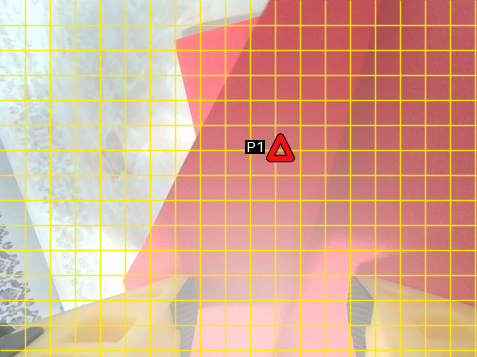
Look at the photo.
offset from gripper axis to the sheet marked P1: right: 0.00 meters / up: 0.04 meters
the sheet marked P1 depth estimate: 0.08 meters
